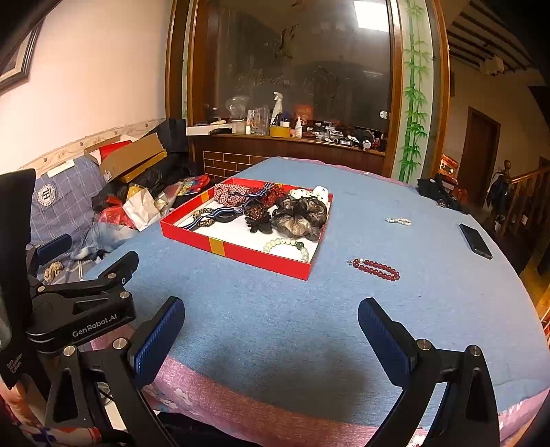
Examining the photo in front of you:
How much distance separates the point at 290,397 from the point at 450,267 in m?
0.38

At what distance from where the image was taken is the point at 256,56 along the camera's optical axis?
949 millimetres

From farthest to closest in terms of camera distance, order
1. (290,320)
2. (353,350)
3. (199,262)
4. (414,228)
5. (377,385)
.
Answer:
(414,228) → (199,262) → (290,320) → (353,350) → (377,385)

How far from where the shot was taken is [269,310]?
0.24 m

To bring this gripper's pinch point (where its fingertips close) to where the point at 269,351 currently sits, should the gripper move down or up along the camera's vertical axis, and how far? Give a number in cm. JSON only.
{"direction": "down", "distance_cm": 7.7}

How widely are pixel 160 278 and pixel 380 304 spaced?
0.30 metres

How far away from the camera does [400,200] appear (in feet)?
1.89

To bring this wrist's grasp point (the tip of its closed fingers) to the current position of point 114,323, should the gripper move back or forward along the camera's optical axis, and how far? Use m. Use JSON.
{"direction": "back", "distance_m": 0.032}

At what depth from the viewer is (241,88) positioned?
44.23 inches

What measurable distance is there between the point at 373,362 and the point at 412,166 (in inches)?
45.01

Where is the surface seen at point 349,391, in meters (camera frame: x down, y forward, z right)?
(0.144, 0.149, 0.073)

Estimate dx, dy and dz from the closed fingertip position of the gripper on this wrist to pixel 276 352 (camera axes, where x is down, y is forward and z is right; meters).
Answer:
(0.078, 0.060, 0.004)

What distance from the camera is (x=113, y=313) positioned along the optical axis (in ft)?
0.32

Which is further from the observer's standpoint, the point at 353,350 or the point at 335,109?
the point at 335,109

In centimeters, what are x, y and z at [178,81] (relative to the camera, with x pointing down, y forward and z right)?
(-118.3, 116.0, -70.2)

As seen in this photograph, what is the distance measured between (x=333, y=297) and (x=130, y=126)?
177.0cm

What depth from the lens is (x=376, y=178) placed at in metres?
0.74

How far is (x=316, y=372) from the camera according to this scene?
17.0cm

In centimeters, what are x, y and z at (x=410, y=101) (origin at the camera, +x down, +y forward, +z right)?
(-71.1, 75.4, 73.2)

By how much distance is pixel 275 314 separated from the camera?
231 mm

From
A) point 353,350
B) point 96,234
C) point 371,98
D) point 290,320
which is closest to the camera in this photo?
point 353,350

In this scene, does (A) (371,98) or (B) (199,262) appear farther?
(A) (371,98)

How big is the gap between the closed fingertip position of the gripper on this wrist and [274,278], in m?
0.15

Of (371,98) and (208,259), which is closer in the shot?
(208,259)

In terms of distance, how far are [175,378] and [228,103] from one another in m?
1.52

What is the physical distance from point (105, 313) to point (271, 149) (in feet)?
3.57

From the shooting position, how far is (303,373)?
0.17 metres
